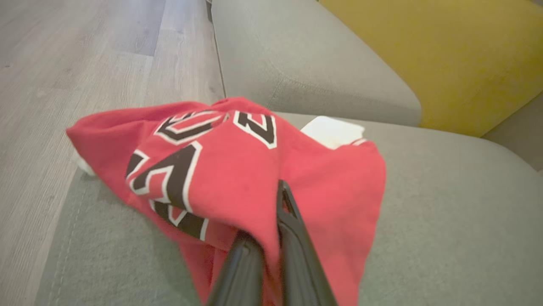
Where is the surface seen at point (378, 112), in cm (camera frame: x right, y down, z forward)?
(29.0, -11.2, 57.5)

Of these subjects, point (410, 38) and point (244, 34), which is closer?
point (244, 34)

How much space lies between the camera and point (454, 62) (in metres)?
0.62

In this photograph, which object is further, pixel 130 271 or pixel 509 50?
pixel 509 50

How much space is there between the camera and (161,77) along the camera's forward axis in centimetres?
86.8

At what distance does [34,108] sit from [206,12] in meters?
1.29

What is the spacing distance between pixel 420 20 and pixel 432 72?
0.669 ft

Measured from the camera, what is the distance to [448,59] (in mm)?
630

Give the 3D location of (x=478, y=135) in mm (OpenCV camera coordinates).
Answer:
(697, -64, 697)

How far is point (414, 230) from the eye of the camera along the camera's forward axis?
0.799 feet

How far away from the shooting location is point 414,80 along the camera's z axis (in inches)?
28.15

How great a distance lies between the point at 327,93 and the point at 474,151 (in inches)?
14.58

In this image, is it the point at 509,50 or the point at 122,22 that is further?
the point at 122,22

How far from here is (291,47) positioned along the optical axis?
1.844ft

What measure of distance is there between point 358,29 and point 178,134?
1087 mm

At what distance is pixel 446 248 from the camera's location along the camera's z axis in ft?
0.80

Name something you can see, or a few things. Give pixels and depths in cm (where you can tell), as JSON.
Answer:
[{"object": "yellow back cushion", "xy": [446, 55], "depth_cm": 63.7}, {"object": "grey-green seat", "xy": [446, 212], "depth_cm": 28.7}, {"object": "red jersey", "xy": [238, 170]}]

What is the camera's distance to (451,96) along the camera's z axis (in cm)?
62.8
